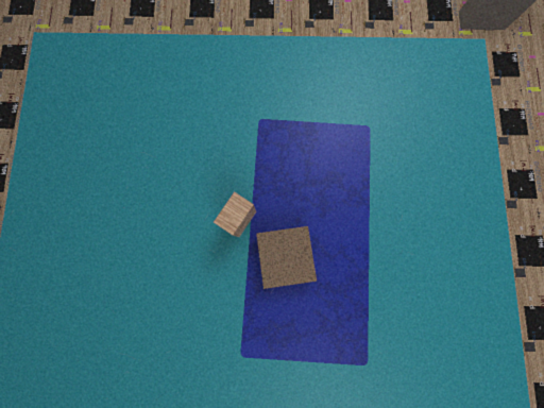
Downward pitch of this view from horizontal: 81 deg
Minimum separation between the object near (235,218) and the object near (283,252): 2.7 centimeters
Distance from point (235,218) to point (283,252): 11.4 centimeters
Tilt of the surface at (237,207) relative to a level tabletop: 0 deg
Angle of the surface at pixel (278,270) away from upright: 90 deg
